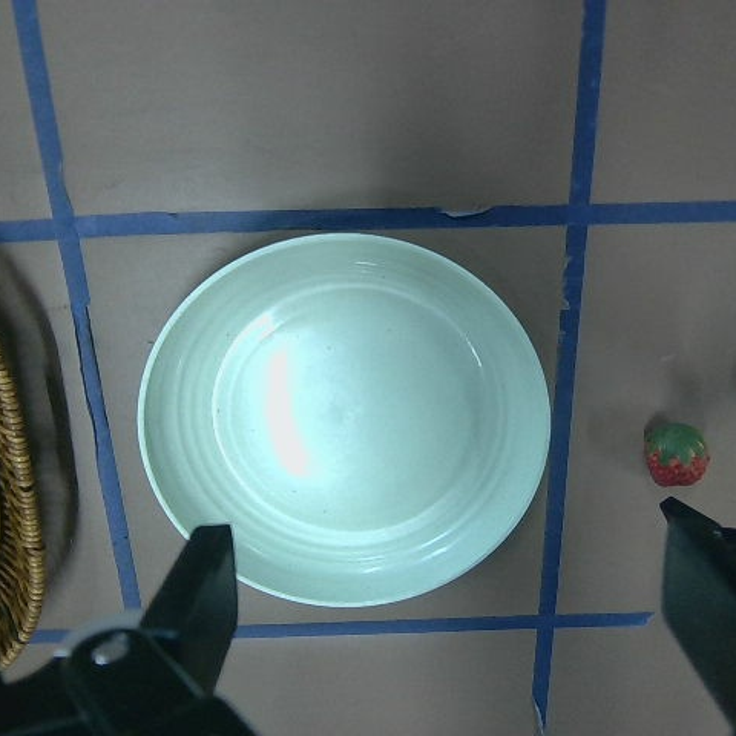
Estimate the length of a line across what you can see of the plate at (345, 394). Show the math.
Actual size ≈ 19.6 cm
Edges: (188, 296), (502, 540)
Size in the image = √((502 - 188)² + (540 - 296)²) = 398 px
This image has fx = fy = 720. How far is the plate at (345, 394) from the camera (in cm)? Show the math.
Depth = focal length · actual size / size in the image = 720 · 19.6 / 398 = 35.5 cm
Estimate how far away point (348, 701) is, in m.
0.44
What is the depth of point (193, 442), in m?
0.36
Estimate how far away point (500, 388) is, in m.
0.35
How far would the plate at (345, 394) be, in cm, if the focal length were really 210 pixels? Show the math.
Depth = focal length · actual size / size in the image = 210 · 19.6 / 398 = 10.3 cm
